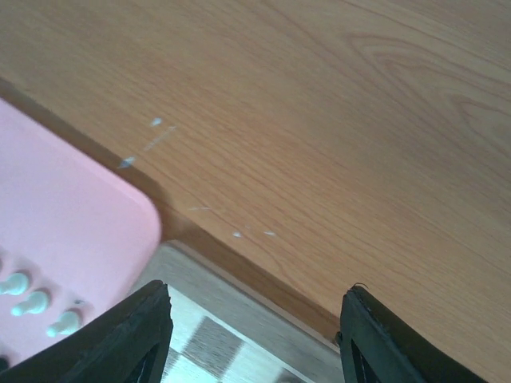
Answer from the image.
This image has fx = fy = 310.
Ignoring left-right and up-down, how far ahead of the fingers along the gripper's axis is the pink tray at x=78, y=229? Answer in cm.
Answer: 12.3cm
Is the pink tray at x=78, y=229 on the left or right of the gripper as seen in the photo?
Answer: Left
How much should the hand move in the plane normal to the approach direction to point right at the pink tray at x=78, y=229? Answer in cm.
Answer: Left 13.6cm; down 5.5cm
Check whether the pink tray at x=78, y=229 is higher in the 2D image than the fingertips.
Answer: Yes
